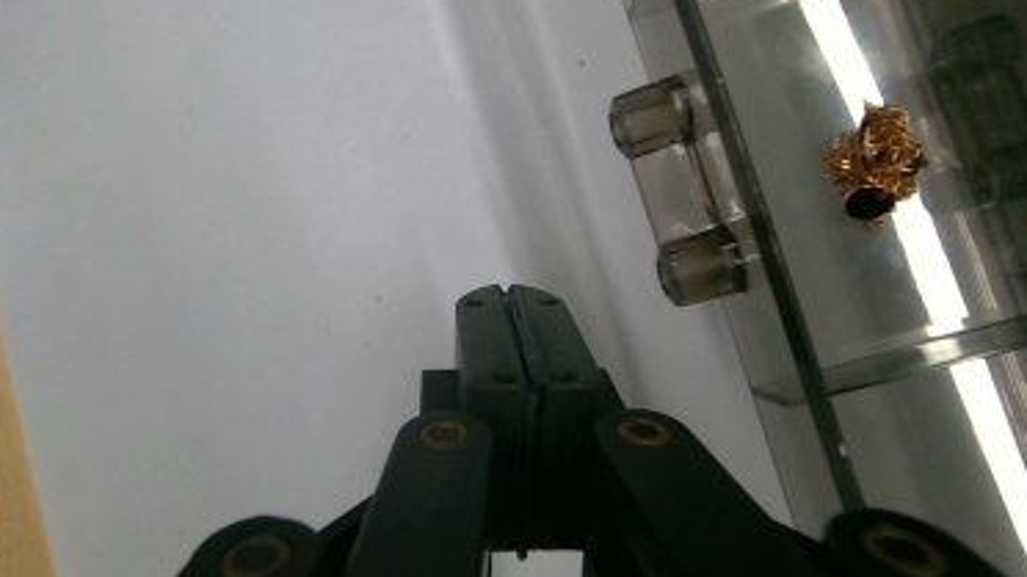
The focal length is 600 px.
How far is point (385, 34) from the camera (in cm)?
15.0
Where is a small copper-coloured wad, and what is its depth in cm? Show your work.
Position in the image: (876, 161)
Edges: (846, 132), (911, 197)
Size in pixels = sqrt((911 - 846)**2 + (197 - 132)**2) = 92 px
Physical size ~ 1.5 cm
Distance from the camera = focal length * physical size / size in pixels = 600 * 1.5 / 92 = 9.8 cm
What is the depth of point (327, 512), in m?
0.145
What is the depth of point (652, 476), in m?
0.063
